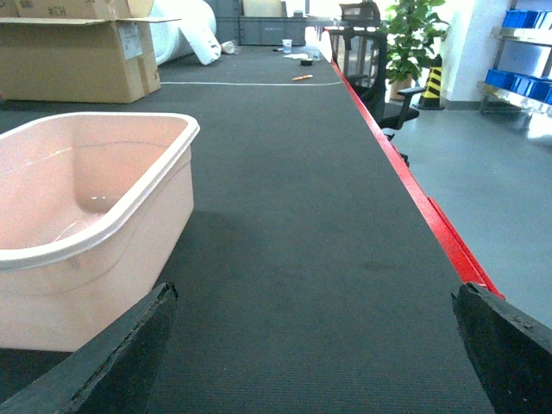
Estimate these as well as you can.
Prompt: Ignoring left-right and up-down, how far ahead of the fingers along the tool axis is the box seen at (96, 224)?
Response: 13.6 centimeters ahead.

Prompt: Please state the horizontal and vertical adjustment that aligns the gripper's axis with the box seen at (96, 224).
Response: Shift 14.5 centimeters left and 6.3 centimeters down.

